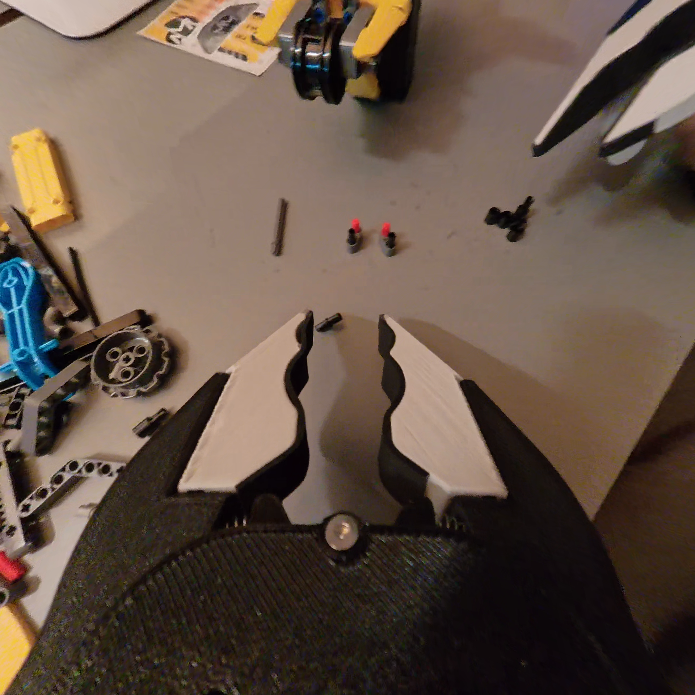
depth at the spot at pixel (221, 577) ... 46 millimetres.
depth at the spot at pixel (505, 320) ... 170 millimetres.
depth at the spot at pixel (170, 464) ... 67 millimetres.
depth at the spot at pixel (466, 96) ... 228 millimetres.
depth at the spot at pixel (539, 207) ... 194 millimetres.
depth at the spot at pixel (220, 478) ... 65 millimetres.
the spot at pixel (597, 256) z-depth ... 182 millimetres.
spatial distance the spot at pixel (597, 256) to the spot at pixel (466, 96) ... 160 millimetres.
